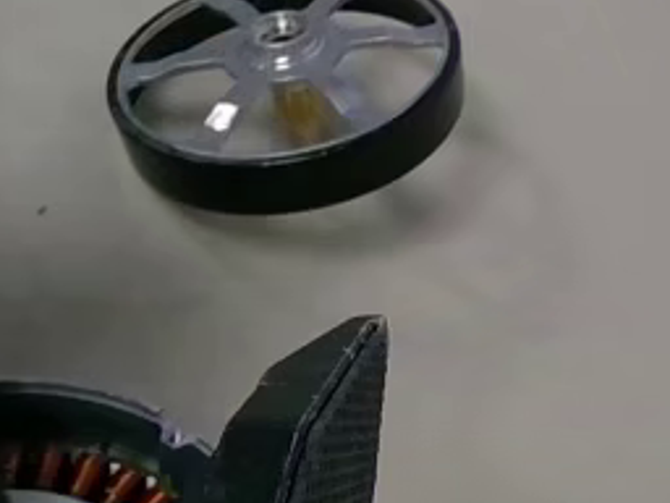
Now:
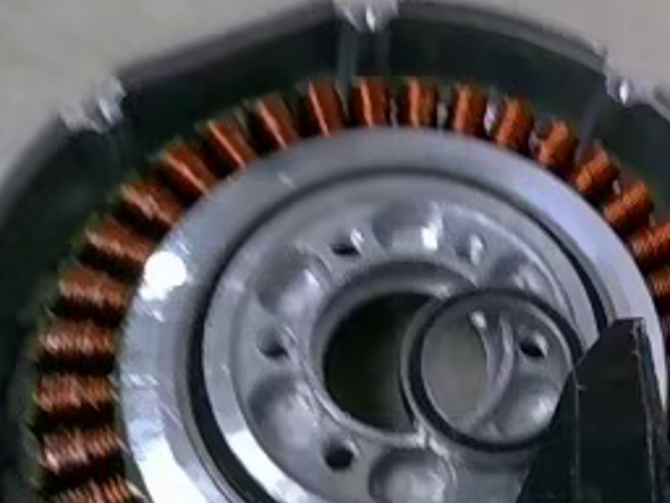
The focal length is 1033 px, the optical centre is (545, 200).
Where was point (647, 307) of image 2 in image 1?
out of view
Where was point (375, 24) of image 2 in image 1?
out of view
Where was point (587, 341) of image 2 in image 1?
out of view
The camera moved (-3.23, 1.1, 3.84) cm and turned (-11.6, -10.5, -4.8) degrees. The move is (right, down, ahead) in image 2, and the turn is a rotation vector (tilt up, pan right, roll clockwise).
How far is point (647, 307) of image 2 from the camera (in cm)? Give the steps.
Match in image 1: out of view, so can't triangulate
Depth: about 10.4 cm
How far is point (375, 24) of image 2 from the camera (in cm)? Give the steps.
Match in image 1: out of view, so can't triangulate
Depth: about 11.2 cm
